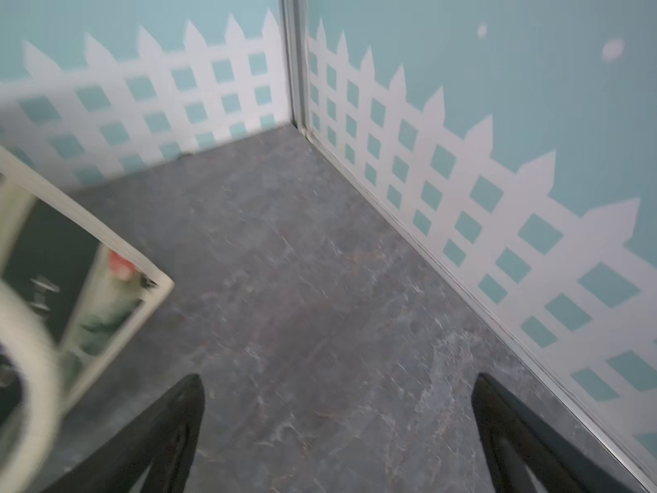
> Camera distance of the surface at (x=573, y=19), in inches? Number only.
6.8
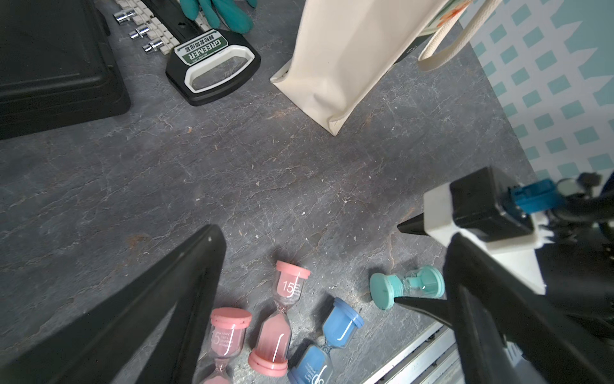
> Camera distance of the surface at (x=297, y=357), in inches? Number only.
10.3
